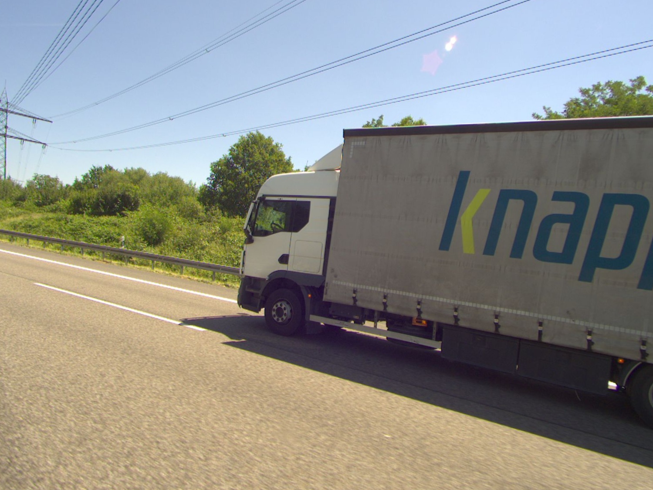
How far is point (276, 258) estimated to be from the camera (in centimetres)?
832

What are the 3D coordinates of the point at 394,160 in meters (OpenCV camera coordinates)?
(1.12, -1.33, 7.09)

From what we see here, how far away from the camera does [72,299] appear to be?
9.19 m

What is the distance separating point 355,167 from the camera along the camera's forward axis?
7887 millimetres

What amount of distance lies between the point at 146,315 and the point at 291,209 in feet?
11.6

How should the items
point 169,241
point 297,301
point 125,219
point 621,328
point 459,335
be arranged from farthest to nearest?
point 125,219 → point 169,241 → point 297,301 → point 459,335 → point 621,328

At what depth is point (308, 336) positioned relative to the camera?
7705 mm

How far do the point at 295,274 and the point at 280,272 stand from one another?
1.16 ft

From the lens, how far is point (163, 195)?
68533 mm

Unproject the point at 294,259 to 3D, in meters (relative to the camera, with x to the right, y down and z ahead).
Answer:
(-0.61, 0.26, 8.14)

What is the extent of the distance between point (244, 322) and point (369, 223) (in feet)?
12.0

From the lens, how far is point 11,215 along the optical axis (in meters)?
37.7

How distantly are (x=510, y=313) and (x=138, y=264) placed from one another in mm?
21262

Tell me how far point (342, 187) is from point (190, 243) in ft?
60.4

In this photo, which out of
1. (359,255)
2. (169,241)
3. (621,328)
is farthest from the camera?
(169,241)

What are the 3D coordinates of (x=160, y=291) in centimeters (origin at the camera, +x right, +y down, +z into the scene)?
(-487, 133, 1257)

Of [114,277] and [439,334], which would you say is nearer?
[439,334]

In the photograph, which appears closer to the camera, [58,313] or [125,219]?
[58,313]

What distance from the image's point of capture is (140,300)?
10369 millimetres

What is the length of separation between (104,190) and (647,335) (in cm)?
4172

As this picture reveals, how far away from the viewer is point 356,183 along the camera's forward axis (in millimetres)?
7708

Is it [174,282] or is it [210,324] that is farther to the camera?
[174,282]

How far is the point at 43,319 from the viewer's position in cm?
683
